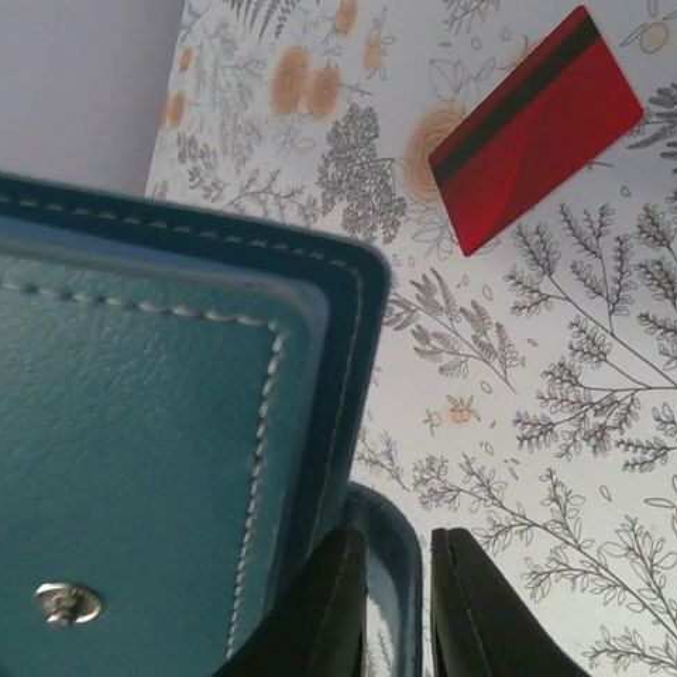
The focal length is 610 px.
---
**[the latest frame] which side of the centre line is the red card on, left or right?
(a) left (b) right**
b

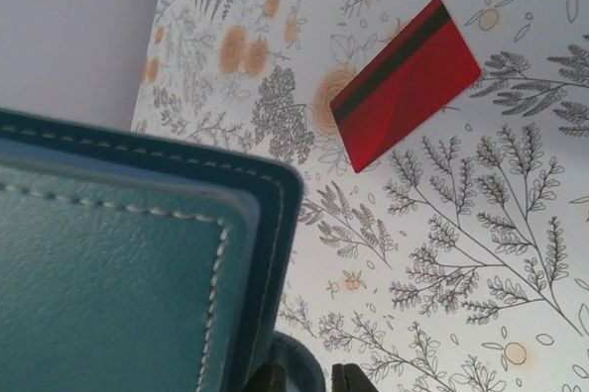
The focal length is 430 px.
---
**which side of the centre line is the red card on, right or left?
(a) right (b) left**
a

